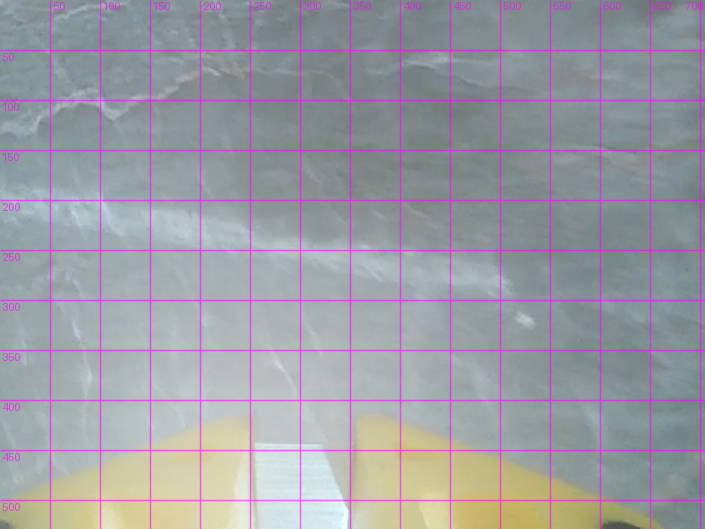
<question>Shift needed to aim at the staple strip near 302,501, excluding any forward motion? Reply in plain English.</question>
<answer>For a straight-on approach to the staple strip near 302,501, shift the end effector 0.001 m left and 0.004 m down.</answer>
